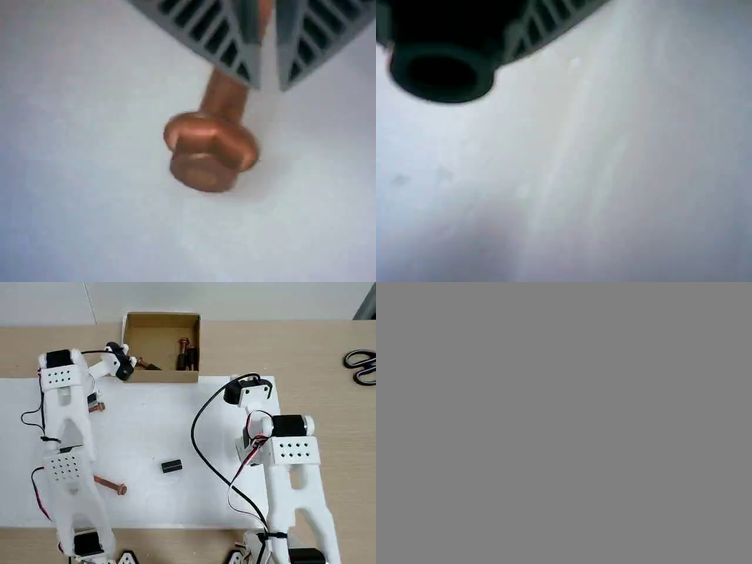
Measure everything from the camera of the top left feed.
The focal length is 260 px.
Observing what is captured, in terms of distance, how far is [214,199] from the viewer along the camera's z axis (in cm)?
17.4

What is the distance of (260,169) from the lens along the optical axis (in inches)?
6.40

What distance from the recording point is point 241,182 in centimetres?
16.7
